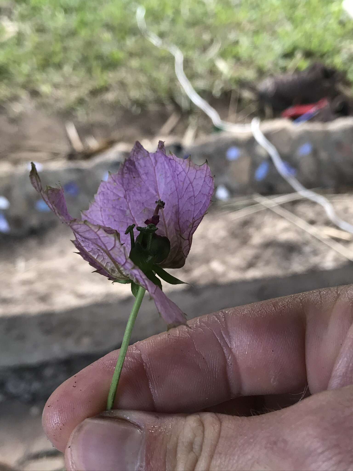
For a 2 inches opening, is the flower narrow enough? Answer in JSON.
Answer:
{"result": true}
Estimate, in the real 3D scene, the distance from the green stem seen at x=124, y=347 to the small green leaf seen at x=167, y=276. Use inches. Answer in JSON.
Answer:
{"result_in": 0.7}
